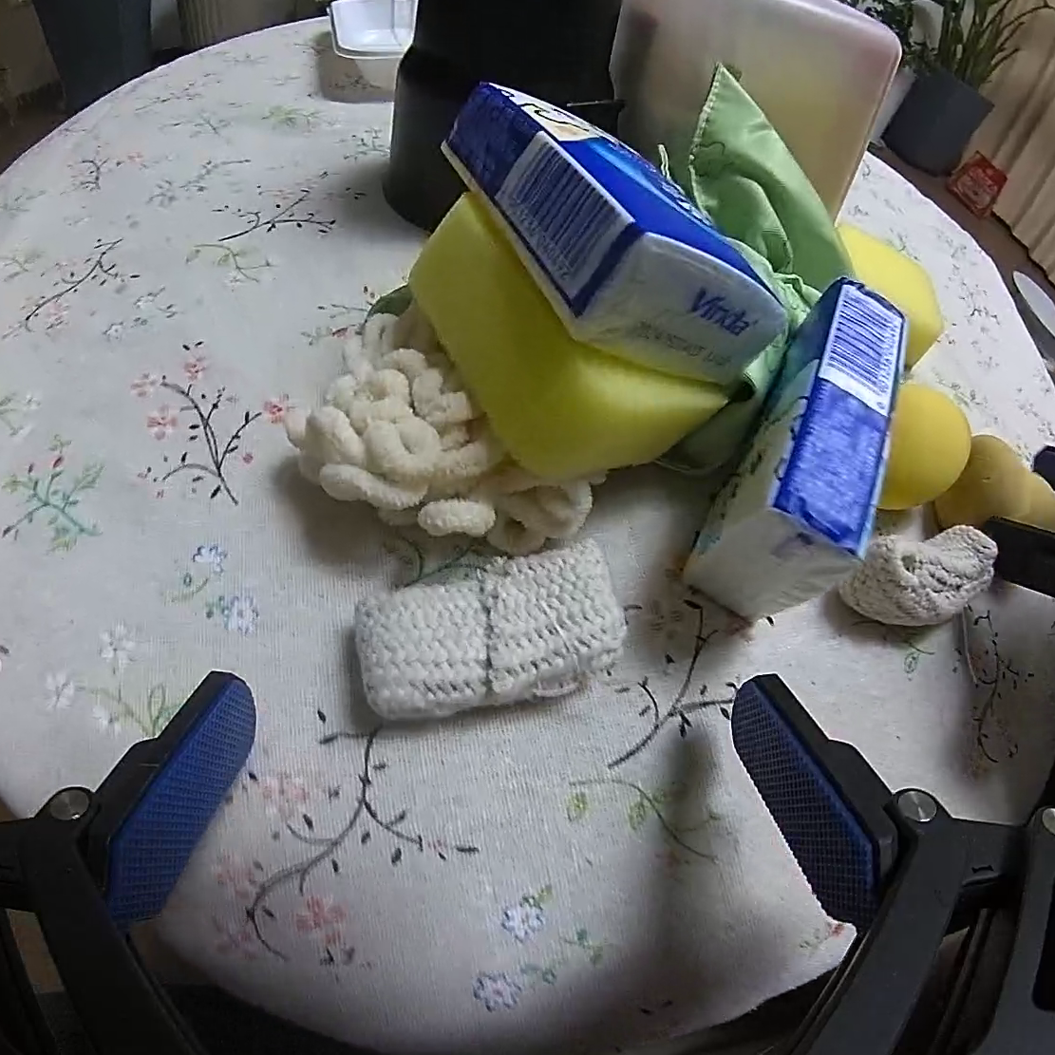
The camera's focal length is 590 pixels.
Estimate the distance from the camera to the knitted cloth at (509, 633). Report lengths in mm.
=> 107
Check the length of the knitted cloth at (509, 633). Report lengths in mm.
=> 51
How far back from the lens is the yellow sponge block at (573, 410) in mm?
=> 102
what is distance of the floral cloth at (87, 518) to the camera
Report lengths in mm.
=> 129
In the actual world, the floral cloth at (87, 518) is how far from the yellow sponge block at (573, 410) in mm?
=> 126
